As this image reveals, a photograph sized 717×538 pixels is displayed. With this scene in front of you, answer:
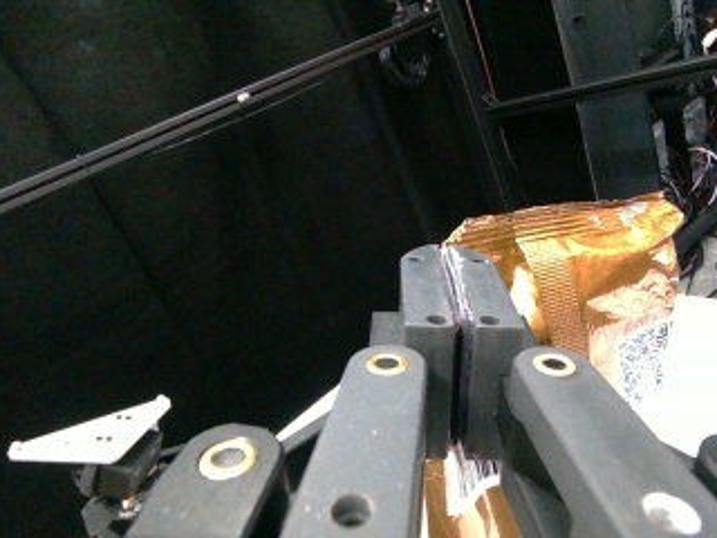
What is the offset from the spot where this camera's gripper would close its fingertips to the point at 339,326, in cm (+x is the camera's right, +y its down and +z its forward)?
(-7.1, 16.1, 132.6)

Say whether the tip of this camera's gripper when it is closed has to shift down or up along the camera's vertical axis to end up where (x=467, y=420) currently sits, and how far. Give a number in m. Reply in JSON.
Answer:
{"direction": "down", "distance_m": 0.020}

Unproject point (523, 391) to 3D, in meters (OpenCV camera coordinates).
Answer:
(0.023, 0.017, 0.066)

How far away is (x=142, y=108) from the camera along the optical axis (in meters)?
1.121

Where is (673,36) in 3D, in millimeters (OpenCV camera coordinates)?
(1125, -830, 1637)

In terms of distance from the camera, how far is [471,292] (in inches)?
3.51

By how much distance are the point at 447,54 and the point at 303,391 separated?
3.489 feet

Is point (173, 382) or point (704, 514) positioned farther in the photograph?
point (173, 382)

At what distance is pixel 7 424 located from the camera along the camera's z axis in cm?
107.1

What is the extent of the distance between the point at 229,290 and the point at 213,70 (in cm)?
53.2

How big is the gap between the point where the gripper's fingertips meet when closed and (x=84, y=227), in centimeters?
116.0

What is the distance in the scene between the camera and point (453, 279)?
98 millimetres

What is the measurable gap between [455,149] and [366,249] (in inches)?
18.02

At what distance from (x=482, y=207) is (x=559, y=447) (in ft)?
5.342

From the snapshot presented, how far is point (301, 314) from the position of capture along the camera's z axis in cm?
137.6

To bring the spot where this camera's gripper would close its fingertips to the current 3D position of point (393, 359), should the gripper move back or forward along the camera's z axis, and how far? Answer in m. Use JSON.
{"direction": "back", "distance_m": 0.038}

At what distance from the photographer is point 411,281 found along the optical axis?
0.315ft

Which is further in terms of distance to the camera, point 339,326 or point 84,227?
point 339,326

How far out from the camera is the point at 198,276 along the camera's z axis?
123.0 cm

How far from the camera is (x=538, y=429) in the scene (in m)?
0.061

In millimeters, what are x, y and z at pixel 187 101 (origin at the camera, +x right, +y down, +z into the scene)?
(-394, -387, 1164)

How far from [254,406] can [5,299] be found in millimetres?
606

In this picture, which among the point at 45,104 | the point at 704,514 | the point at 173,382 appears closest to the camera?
the point at 704,514

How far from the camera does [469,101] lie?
1441mm

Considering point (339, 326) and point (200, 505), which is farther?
point (339, 326)

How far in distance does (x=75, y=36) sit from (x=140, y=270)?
0.501m

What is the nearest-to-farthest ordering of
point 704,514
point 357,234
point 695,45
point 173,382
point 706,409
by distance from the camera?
point 704,514, point 706,409, point 173,382, point 357,234, point 695,45
